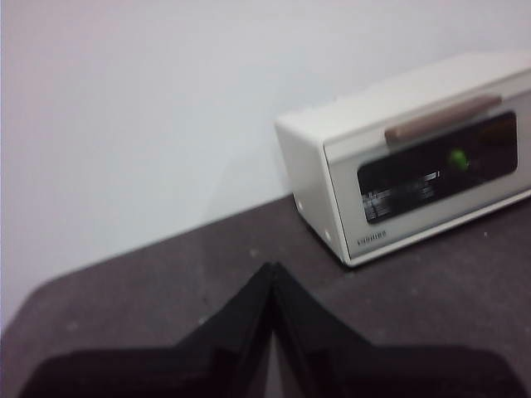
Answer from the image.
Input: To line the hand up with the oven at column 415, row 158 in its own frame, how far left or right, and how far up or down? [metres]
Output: The alignment correction needed for the oven at column 415, row 158 in gripper coordinates is 0.176 metres right and 0.045 metres down.
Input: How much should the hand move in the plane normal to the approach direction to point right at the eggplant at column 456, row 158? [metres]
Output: The gripper should go 0.235 metres right and 0.049 metres down.
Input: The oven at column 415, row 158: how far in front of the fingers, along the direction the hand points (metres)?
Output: 0.350 metres more.
